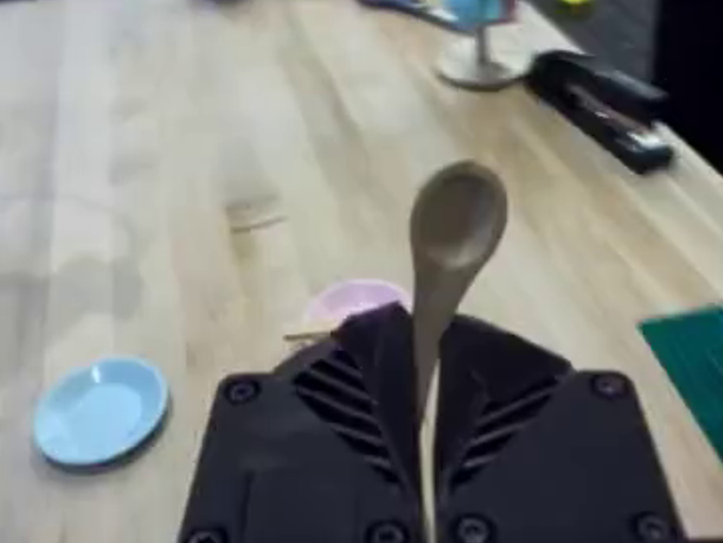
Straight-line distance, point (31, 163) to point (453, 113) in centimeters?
Best guess: 36.5 cm.
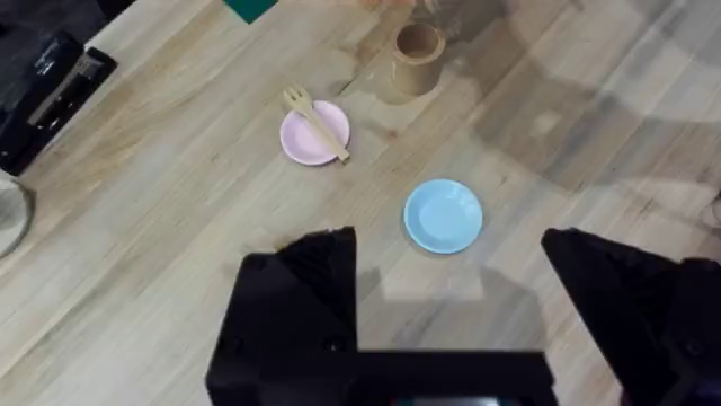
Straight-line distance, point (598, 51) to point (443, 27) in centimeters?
Best guess: 18.0 cm.
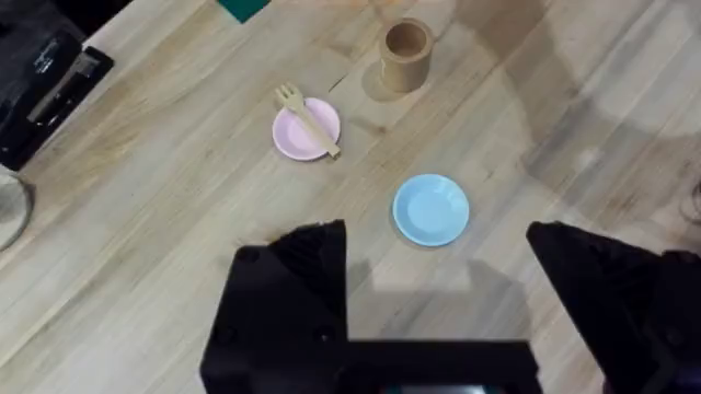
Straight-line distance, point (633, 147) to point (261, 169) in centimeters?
Best guess: 41.3 cm.
